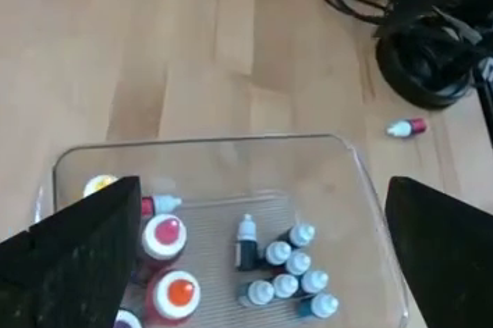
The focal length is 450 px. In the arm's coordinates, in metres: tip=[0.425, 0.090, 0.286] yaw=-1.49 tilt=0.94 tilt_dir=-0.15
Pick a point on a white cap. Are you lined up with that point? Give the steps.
White cap: at (283, 282)
Where the gripper would land if lowered straight down: (139, 320)
Error right in the image ~ 0.118 m
Error up in the image ~ 0.037 m
Image right, in the arm's axes = (cos(yaw), sin(yaw)) = (cos(-1.49), sin(-1.49)) = (0.081, -0.997)
Image up, in the arm's axes = (-sin(yaw), cos(yaw)) = (0.997, 0.081)
Move = error right * image right + error up * image up = 0.118 * (0.081, -0.997) + 0.037 * (0.997, 0.081) = (0.046, -0.115) m
Goal = tip + move = (0.425, 0.090) + (0.046, -0.115) = (0.471, -0.025) m
Distance to move = sqrt(0.046**2 + (-0.115)**2) = 0.124 m
Lined up (within 0.02 m)? 0.124 >= 0.02, so no
